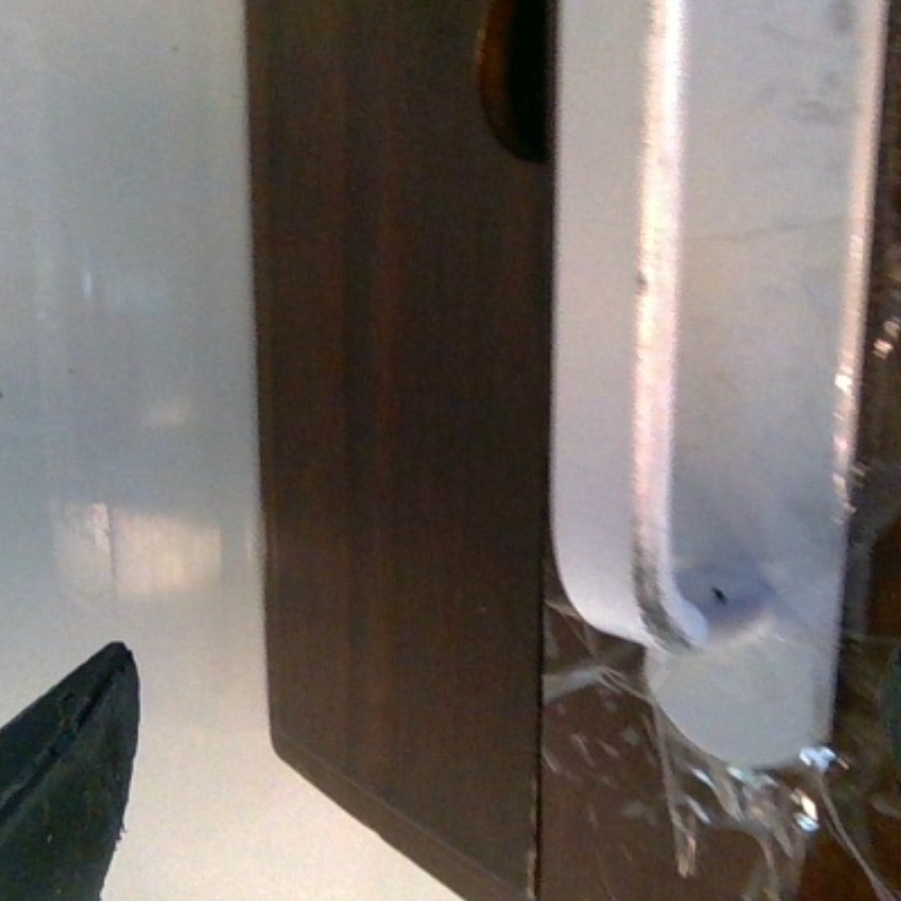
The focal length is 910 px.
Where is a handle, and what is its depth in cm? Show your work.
Position in the image: (718, 37)
Endpoints: (555, 331), (861, 343)
Apparent span = √((861 - 555)² + (343 - 331)²) = 306 px
True span ≈ 3.9 cm
Depth = focal length · true span / apparent span = 910 · 3.9 / 306 = 11.6 cm
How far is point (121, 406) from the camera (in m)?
0.230
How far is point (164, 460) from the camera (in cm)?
23.9
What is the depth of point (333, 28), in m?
0.203
